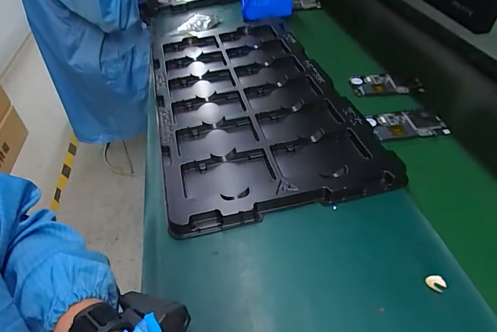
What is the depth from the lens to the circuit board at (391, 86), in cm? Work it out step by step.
Opposite edges: (350, 86), (421, 83)
True size across the view ≈ 13.3 cm
Size in pixels = sqrt((421 - 350)^2 + (86 - 83)^2) = 71 px
Focal length ≈ 330 px
Distance from the camera = focal length * true size / size in pixels = 330 * 13.3 / 71 = 61.8 cm
